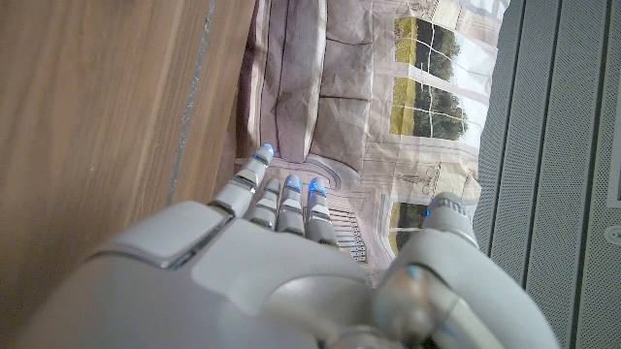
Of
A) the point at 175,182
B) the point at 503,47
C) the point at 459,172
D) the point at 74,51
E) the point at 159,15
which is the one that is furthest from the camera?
the point at 503,47

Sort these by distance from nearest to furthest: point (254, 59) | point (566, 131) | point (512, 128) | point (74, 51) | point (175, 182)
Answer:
point (74, 51) < point (175, 182) < point (254, 59) < point (566, 131) < point (512, 128)

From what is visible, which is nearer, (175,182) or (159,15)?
(159,15)

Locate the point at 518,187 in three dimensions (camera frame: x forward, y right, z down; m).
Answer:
(1.231, 1.158, 0.028)

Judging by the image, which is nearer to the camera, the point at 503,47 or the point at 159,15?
the point at 159,15

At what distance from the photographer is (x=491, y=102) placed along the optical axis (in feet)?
4.790

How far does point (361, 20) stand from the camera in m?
0.665

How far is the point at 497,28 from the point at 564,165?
0.804 m

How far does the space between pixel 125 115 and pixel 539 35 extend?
204.6 centimetres

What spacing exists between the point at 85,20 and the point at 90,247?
0.501 feet

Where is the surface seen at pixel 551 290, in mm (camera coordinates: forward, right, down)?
(1019, 1113, 469)

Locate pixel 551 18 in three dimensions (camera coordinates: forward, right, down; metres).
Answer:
(1.277, 1.393, -0.887)

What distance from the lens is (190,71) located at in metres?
0.285

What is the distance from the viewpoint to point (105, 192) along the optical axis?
0.589 ft

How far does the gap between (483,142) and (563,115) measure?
36.0 cm

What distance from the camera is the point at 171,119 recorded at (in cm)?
26.2

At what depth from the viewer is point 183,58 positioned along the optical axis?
262 millimetres

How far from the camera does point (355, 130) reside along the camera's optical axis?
0.620 meters

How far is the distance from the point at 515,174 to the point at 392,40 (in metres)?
1.177

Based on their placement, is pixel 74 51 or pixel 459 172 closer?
pixel 74 51

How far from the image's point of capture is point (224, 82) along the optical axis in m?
0.447

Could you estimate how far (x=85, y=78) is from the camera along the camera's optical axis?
0.140 meters

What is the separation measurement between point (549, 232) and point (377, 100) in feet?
3.859
